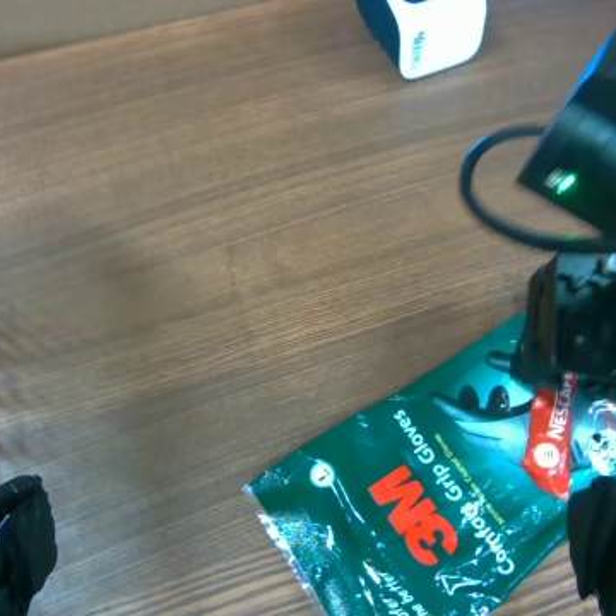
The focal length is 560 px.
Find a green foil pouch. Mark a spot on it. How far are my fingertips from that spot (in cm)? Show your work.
Where the fingertips would meet: pixel (313, 505), depth ≈ 9.5 cm
Green foil pouch: pixel (411, 505), depth ≈ 33.2 cm
Forward = object depth - fingertip depth = 33.2 - 9.5 = 23.7 cm
Right of the fingertips ≈ 5.6 cm
Down from the fingertips ≈ 8.4 cm
Distance = √(forward² + right² + down²) = √(23.7² + 5.6² + 8.4²) = 25.8 cm
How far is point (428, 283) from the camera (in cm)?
42.1
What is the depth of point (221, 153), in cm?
47.9
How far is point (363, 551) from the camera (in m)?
0.319
